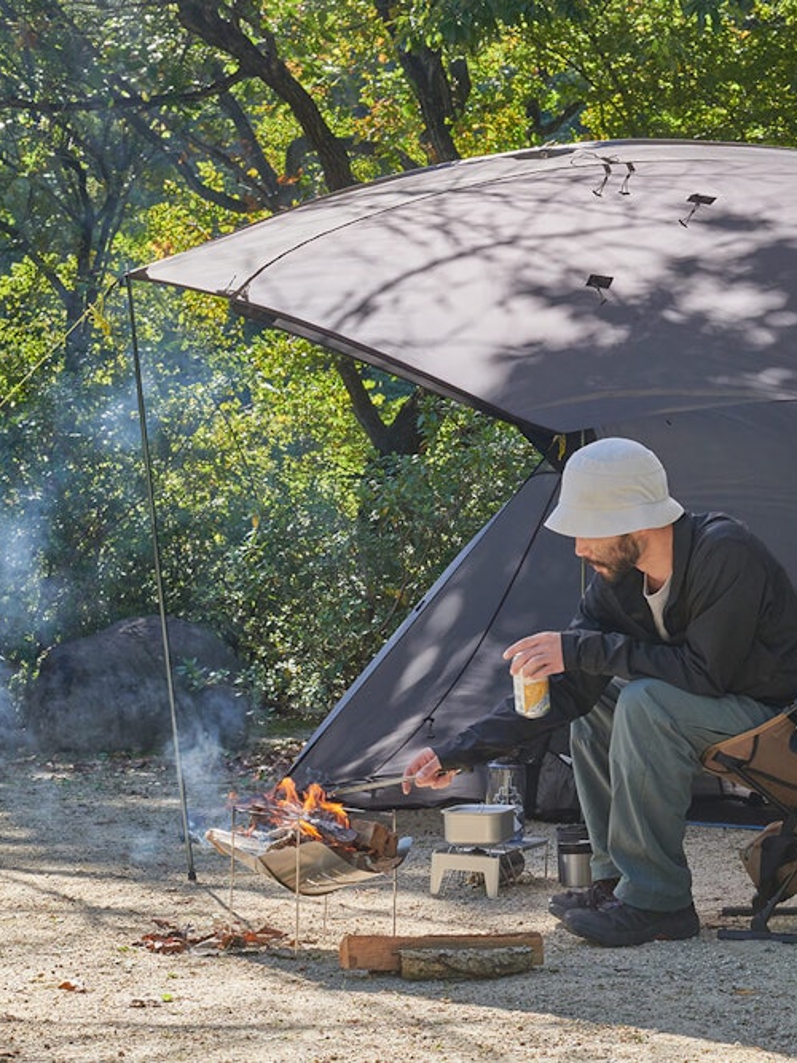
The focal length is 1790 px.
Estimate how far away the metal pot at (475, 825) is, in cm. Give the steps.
Edges: (443, 825), (516, 825)
True size ≈ 16.4 cm
Apparent size = 516 - 443 = 73 px
Distance from the camera = focal length * true size / apparent size = 1790 * 16.4 / 73 = 402.1 cm
